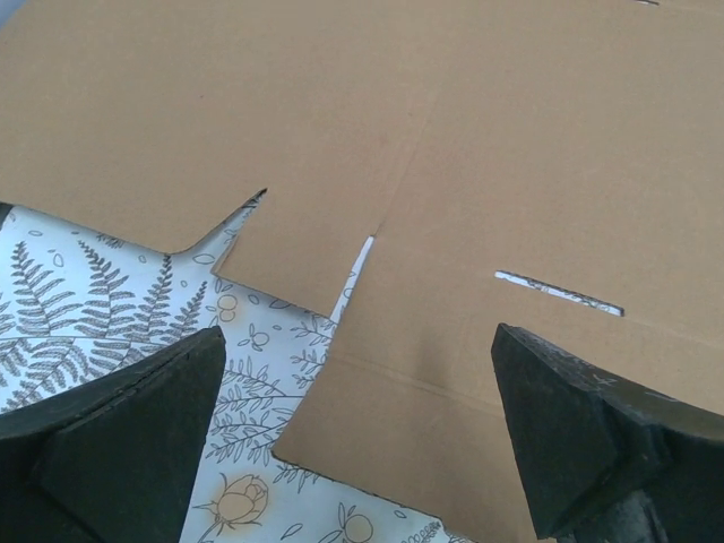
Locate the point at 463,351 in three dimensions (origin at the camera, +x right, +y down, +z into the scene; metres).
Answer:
(0.043, 0.034, 0.208)

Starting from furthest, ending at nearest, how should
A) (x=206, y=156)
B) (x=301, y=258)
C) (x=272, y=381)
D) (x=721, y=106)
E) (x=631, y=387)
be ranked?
(x=721, y=106) → (x=206, y=156) → (x=301, y=258) → (x=272, y=381) → (x=631, y=387)

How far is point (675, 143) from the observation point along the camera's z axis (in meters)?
0.27

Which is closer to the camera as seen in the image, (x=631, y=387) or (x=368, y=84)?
(x=631, y=387)

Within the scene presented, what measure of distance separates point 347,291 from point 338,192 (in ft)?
0.18

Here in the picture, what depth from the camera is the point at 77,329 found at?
212 millimetres

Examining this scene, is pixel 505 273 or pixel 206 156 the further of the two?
pixel 206 156

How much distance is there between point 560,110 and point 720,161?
89mm

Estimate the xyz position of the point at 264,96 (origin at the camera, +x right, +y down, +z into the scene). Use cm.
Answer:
(-5.6, -10.0, 27.9)

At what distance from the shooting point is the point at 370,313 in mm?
216

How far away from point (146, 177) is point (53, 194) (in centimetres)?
4.5

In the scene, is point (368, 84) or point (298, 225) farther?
point (368, 84)

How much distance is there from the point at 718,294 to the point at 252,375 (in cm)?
21.5

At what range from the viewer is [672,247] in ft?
0.78

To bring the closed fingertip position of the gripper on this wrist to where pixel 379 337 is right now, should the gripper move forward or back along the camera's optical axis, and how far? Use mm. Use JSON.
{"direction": "forward", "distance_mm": 62}

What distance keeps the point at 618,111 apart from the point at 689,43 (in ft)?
0.30

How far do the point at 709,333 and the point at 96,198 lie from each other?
29.3cm

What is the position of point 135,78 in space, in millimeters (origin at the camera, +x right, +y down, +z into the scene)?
(-133, -113, 285)

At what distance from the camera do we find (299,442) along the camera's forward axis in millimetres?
188

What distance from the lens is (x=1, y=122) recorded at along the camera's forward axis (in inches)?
10.45

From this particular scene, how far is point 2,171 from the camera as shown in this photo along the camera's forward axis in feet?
0.81

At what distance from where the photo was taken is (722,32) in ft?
1.06

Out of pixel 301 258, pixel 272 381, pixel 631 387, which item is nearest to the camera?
pixel 631 387

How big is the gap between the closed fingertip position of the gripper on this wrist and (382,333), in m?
0.06

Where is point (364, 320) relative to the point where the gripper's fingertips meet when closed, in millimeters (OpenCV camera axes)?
(3, 1, 66)

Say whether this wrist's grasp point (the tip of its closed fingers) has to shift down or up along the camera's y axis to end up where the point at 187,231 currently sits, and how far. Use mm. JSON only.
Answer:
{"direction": "up", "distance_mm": 39}

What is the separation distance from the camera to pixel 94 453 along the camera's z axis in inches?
3.14
